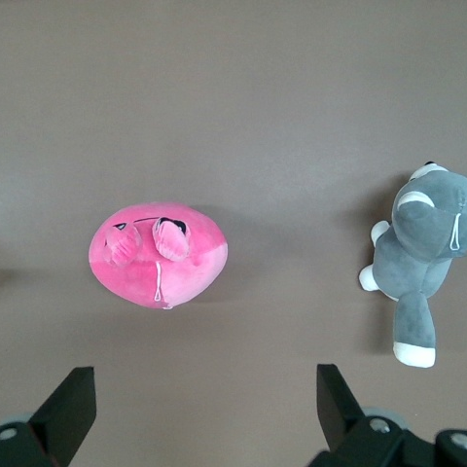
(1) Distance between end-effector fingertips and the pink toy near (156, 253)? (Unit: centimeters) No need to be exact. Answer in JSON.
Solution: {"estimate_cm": 30}
